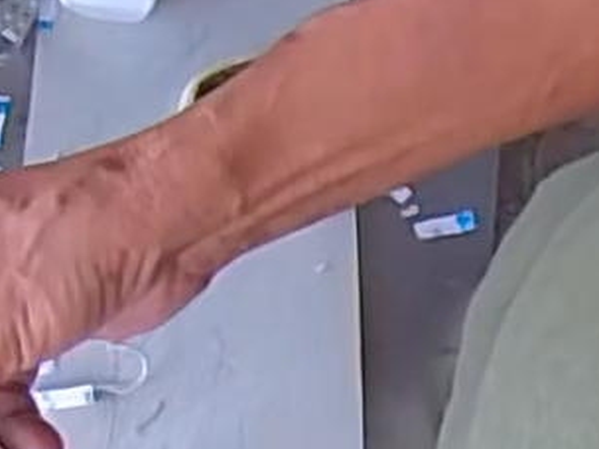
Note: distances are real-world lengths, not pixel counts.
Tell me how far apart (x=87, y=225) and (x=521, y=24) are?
0.13m

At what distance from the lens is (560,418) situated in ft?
0.93

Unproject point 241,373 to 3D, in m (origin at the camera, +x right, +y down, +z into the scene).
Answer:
(-0.023, 0.057, 0.492)

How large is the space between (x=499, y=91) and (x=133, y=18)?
228 millimetres

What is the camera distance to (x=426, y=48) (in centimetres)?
35.8

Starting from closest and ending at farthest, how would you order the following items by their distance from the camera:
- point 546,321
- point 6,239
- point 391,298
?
point 546,321
point 6,239
point 391,298

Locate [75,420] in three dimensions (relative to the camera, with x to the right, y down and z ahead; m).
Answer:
(-0.084, 0.074, 0.477)

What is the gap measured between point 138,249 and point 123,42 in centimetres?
21.9

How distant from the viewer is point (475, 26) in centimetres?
35.9

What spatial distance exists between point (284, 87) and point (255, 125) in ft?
0.04

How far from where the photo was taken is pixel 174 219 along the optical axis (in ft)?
1.16

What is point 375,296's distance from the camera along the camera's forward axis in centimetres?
51.9

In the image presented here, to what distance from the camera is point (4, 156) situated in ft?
1.73

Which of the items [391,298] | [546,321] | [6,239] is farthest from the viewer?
[391,298]

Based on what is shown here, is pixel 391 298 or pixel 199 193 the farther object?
pixel 391 298

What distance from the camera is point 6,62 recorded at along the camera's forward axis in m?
0.54

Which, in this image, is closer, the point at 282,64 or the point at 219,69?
the point at 282,64

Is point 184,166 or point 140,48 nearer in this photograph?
point 184,166

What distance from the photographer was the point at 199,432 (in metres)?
0.48

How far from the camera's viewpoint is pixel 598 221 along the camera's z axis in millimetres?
319

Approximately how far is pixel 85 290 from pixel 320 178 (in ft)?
0.25

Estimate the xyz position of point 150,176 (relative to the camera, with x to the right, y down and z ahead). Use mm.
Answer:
(-41, -13, 350)

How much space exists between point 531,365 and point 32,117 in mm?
301
